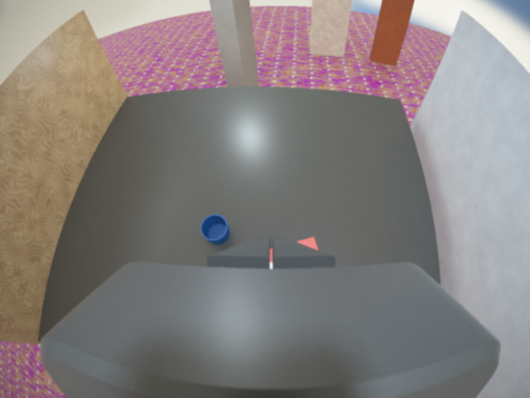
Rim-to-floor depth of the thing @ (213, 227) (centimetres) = 4.5 cm
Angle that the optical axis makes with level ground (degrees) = 62°
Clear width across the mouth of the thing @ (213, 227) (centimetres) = 5.8 cm
